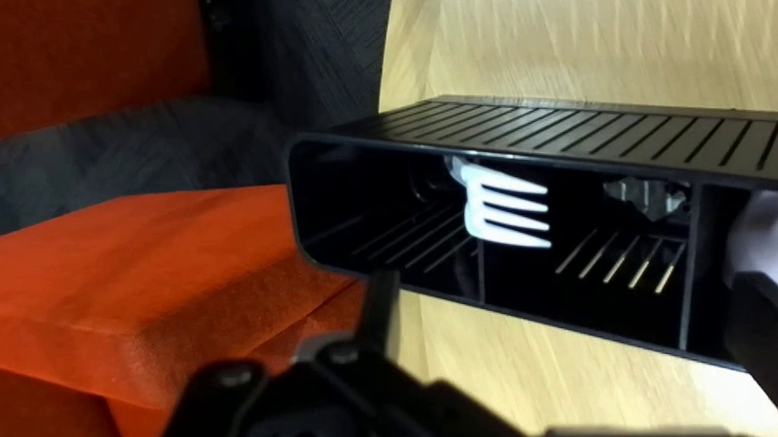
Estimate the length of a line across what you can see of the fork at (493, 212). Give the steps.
True size ≈ 2.3 cm
Edges: (484, 240), (507, 173)
Apparent size = √((507 − 484)² + (240 − 173)²) = 71 px
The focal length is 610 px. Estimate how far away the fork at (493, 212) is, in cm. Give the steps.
Distance = focal length × true size ÷ apparent size = 610 × 2.3 ÷ 71 = 19.8 cm
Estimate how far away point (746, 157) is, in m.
0.183
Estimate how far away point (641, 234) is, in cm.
26.7
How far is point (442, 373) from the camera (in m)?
0.407
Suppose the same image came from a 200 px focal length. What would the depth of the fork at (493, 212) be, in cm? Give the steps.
Distance = focal length × true size ÷ apparent size = 200 × 2.3 ÷ 71 = 6.5 cm
